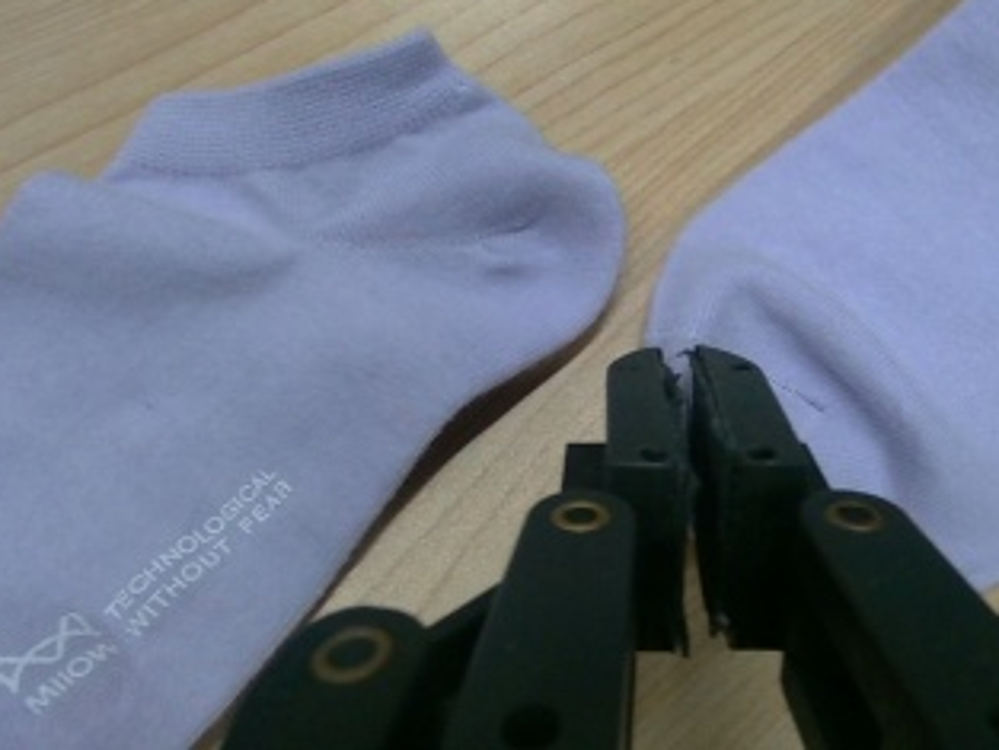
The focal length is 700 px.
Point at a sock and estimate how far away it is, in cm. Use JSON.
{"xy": [247, 311], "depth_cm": 12.1}
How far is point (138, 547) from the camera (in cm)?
10.7
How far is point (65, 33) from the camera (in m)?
0.147
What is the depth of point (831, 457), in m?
0.104
